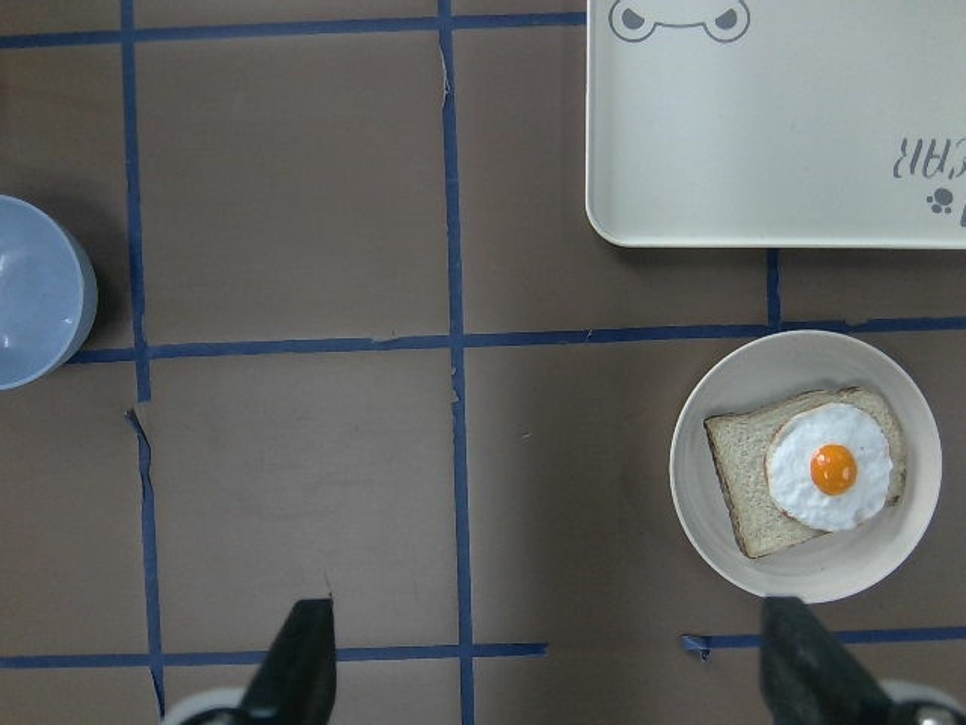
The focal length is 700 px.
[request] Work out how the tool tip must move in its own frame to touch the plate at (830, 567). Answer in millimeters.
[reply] It's 240 millimeters to the right, 132 millimeters down and 348 millimeters forward in the gripper's frame.
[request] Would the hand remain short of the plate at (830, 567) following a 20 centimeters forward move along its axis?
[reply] Yes.
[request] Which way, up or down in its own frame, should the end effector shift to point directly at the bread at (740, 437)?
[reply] To aim directly at the bread at (740, 437), the end effector must shift, in its own frame, down.
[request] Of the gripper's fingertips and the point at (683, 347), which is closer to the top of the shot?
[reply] The point at (683, 347) is nearer the top of the shot than the gripper's fingertips.
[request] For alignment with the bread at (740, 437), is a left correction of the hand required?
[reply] No.
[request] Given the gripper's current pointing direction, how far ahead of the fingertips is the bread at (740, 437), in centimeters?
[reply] The bread at (740, 437): 34.8 centimeters.
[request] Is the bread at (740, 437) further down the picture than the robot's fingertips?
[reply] No.
